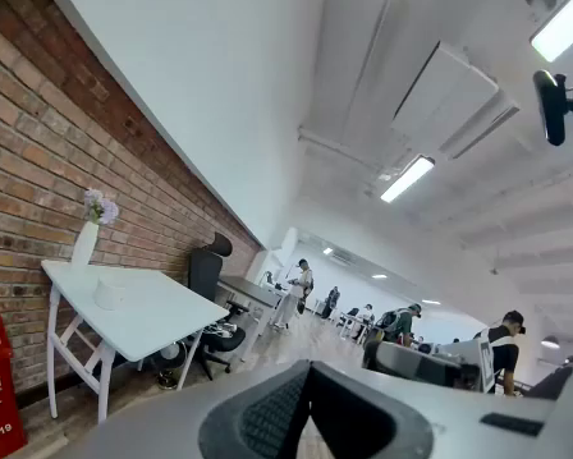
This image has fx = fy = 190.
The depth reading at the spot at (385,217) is 12 ft.
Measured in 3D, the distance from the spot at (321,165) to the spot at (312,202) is 3 ft.
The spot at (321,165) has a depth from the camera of 11 ft.
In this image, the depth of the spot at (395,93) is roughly 5 ft.
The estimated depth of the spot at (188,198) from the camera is 4 ft.
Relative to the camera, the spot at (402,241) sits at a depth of 12 ft.
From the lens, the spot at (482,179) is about 6 ft away.
